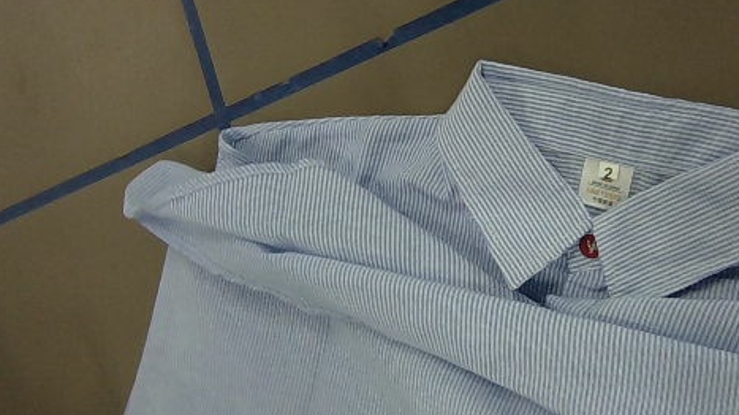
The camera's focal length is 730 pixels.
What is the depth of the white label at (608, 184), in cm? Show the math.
Real span ~ 2.3 cm
Edge pixels: (580, 179), (628, 189)
Span in pixels = sqrt((628 - 580)**2 + (189 - 179)**2) = 49 px
Distance from the camera = focal length * real span / span in pixels = 730 * 2.3 / 49 = 34.3 cm
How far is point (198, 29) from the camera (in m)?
0.468
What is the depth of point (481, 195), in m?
0.372
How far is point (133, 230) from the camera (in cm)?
50.7
